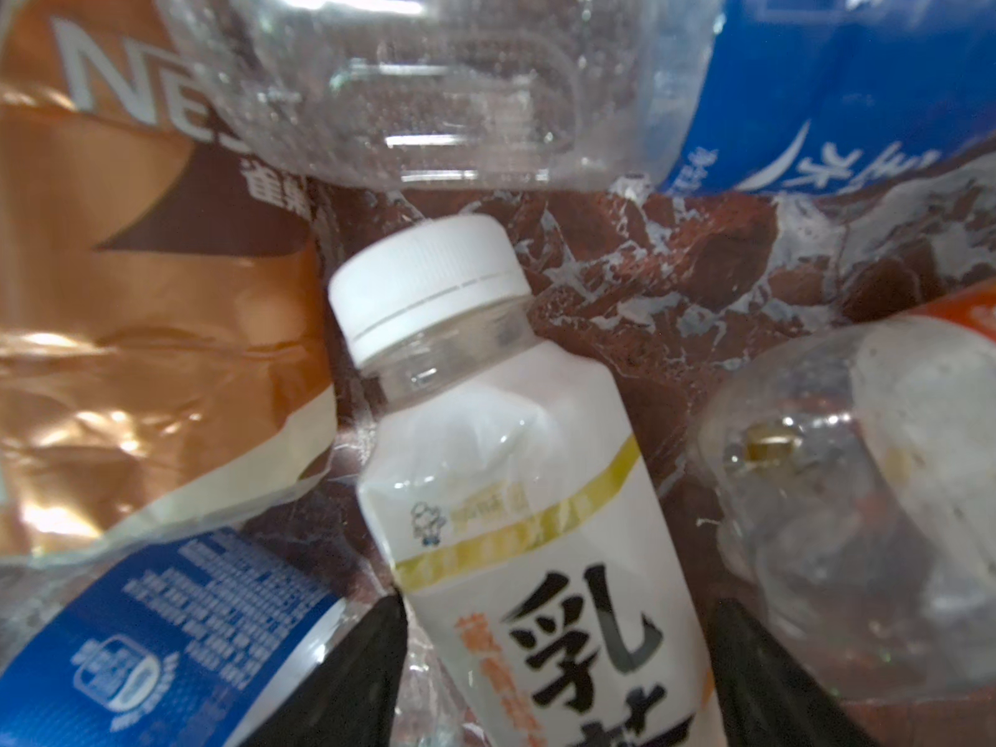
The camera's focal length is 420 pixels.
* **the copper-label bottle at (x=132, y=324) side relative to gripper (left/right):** Left.
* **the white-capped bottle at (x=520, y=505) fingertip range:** 4 cm.
